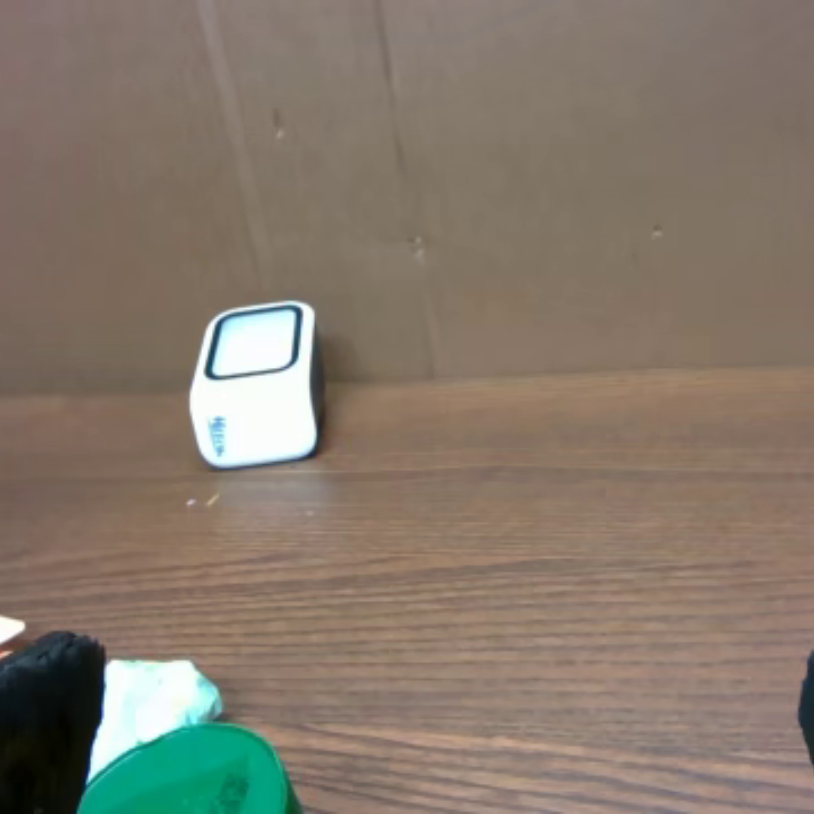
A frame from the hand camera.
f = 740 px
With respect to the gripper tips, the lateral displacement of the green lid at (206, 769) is 7.2 centimetres to the left.
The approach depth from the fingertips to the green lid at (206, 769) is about 7.4 centimetres.
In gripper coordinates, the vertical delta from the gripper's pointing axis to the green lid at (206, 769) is 11.1 centimetres down.
